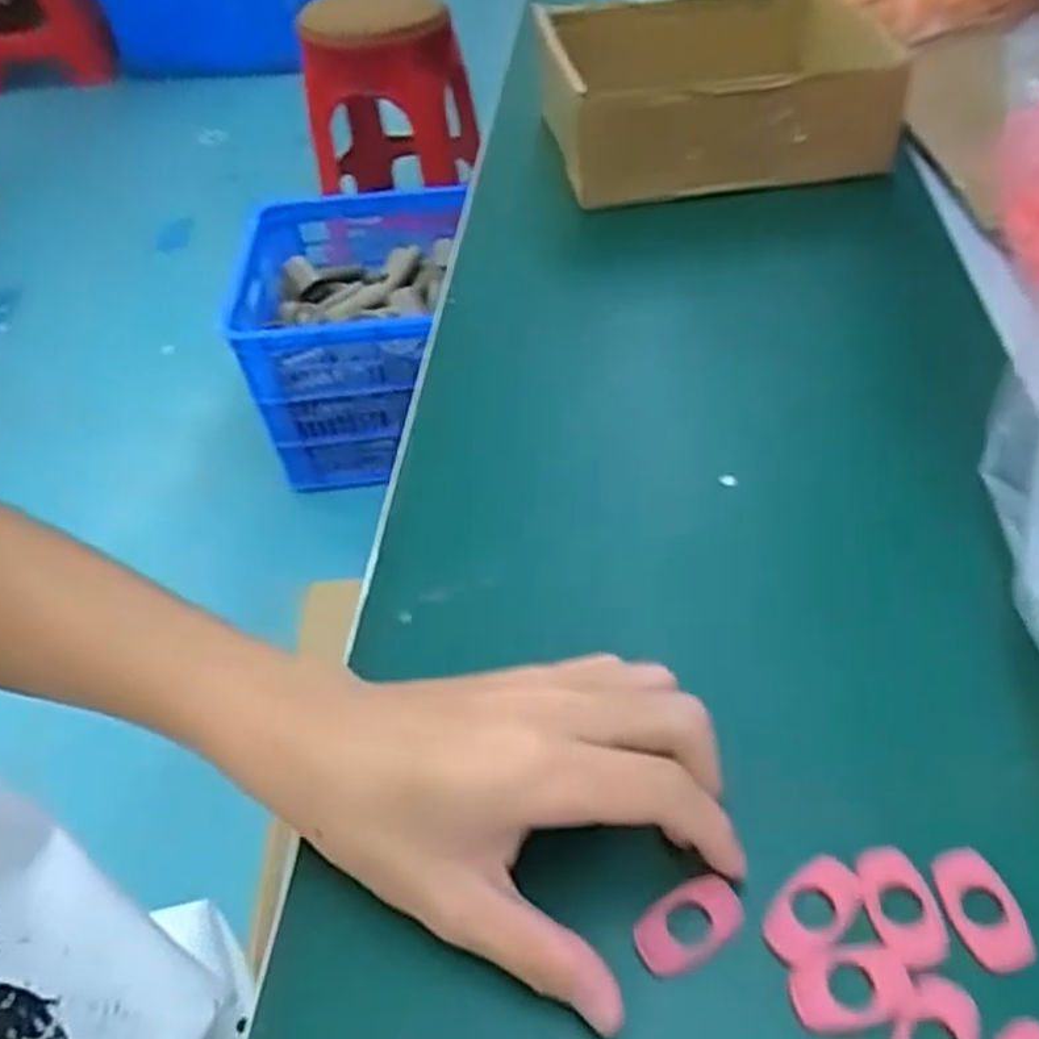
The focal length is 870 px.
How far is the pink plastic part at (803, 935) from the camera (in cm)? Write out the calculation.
Opposite edges: (851, 870), (772, 953)
Physical span ≈ 3.3 cm
Span in pixels = √((851 − 772)² + (953 − 870)²) = 115 px
Depth = focal length × physical span ÷ span in pixels = 870 × 3.3 ÷ 115 = 25.0 cm
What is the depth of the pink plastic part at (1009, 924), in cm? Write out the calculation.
Opposite edges: (947, 851), (1020, 969)
Physical span ≈ 4.0 cm
Span in pixels = √((1020 − 947)² + (969 − 851)²) = 139 px
Depth = focal length × physical span ÷ span in pixels = 870 × 4.0 ÷ 139 = 25.0 cm
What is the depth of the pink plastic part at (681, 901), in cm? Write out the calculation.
Opposite edges: (641, 961), (734, 890)
Physical span ≈ 3.4 cm
Span in pixels = √((734 − 641)² + (961 − 890)²) = 117 px
Depth = focal length × physical span ÷ span in pixels = 870 × 3.4 ÷ 117 = 25.3 cm
